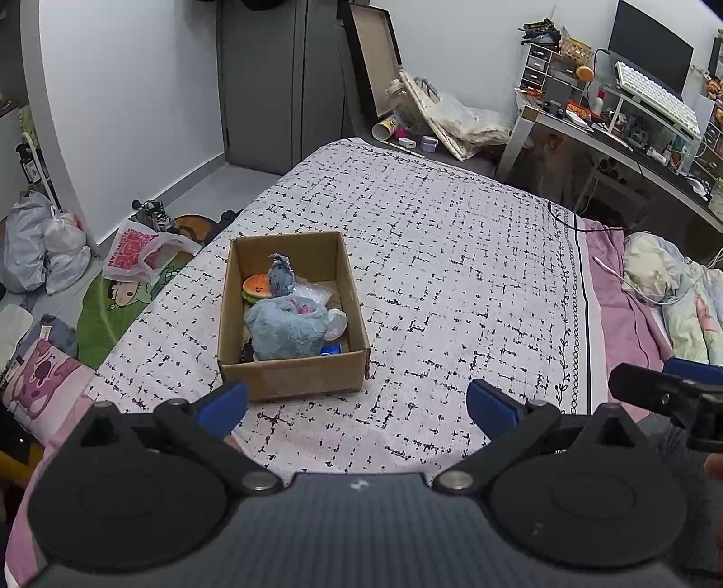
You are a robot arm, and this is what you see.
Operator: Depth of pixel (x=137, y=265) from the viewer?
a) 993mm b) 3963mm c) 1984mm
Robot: a) 993mm
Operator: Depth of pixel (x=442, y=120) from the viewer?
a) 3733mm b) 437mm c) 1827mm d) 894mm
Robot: d) 894mm
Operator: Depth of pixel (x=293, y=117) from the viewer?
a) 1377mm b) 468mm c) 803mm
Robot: a) 1377mm
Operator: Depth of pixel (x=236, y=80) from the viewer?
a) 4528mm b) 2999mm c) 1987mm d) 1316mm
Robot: d) 1316mm
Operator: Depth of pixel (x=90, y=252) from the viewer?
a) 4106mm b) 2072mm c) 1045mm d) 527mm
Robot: c) 1045mm
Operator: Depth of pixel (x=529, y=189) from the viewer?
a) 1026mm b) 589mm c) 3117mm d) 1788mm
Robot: a) 1026mm
